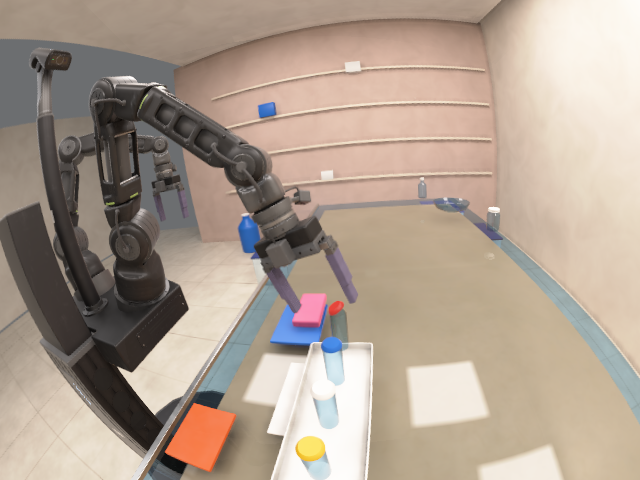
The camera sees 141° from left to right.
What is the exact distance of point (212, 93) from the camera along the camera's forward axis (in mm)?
3185

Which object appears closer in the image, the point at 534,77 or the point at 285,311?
the point at 285,311

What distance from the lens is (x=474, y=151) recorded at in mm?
2925

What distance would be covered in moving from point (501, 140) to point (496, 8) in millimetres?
1776

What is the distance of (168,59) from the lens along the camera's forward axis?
263.0cm

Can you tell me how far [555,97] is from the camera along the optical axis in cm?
140.4

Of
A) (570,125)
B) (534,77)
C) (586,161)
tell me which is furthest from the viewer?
(534,77)

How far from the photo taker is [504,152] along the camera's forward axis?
264.6 centimetres

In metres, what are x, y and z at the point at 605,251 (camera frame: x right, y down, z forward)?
(2.145, 0.086, 1.098)

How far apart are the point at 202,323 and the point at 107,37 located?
313.6cm

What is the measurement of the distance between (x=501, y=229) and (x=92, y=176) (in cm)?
728.0

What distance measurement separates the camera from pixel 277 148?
337.0 centimetres

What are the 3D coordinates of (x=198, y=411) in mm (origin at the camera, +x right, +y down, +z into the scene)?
(-236, 334, 391)

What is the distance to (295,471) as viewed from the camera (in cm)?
27.1

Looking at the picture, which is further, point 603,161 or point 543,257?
point 543,257

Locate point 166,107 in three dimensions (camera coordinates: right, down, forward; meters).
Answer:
(-0.251, -0.217, 0.336)

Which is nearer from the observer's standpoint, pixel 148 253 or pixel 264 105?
pixel 148 253

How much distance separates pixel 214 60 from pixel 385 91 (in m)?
2.511

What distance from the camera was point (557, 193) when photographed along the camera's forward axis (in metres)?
1.700

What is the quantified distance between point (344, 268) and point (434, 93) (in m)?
3.354

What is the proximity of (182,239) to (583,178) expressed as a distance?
5.793m

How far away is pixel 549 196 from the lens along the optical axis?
1838 millimetres

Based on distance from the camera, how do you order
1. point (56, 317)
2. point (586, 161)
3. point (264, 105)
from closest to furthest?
1. point (56, 317)
2. point (586, 161)
3. point (264, 105)
